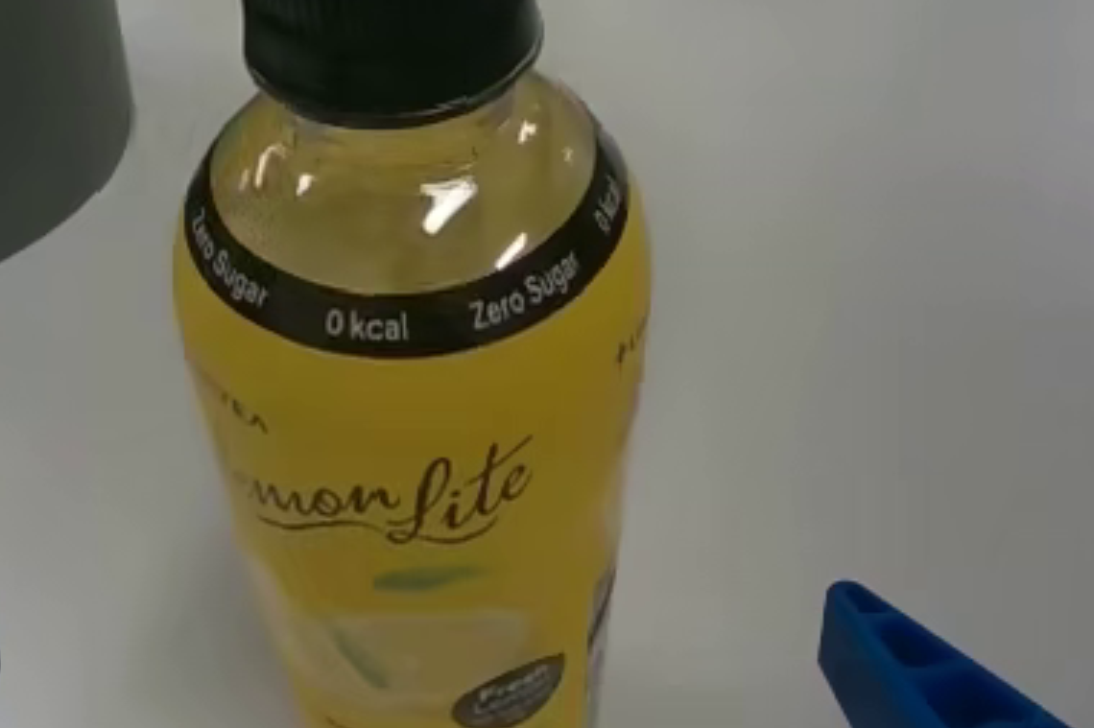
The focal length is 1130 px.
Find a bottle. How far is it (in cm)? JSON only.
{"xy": [413, 326], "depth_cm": 12.3}
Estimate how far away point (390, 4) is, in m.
0.11
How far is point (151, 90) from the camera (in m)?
0.44
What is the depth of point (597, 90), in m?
0.42
